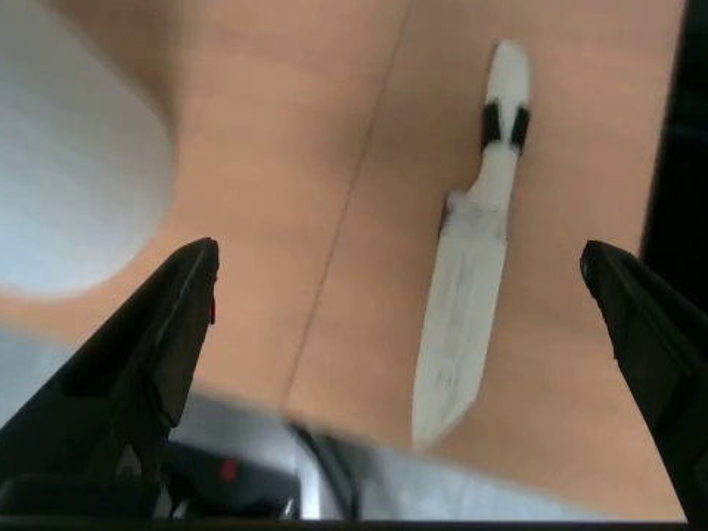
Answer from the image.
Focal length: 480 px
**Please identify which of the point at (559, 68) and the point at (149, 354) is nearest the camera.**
point at (149, 354)

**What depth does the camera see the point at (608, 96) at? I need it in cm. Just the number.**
34.4

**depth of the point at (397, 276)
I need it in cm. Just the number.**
32.6

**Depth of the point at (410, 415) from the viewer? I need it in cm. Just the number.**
30.6

